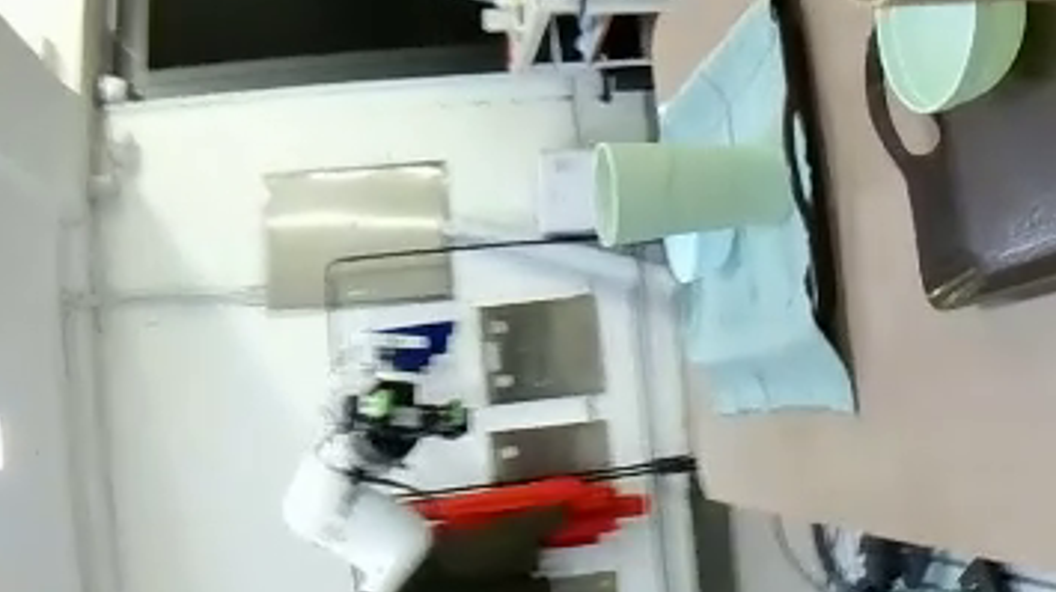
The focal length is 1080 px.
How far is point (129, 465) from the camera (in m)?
4.042
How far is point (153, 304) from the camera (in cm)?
409.2
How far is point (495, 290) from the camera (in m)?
4.493
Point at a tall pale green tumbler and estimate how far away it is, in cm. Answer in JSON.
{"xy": [652, 191], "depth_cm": 85.6}
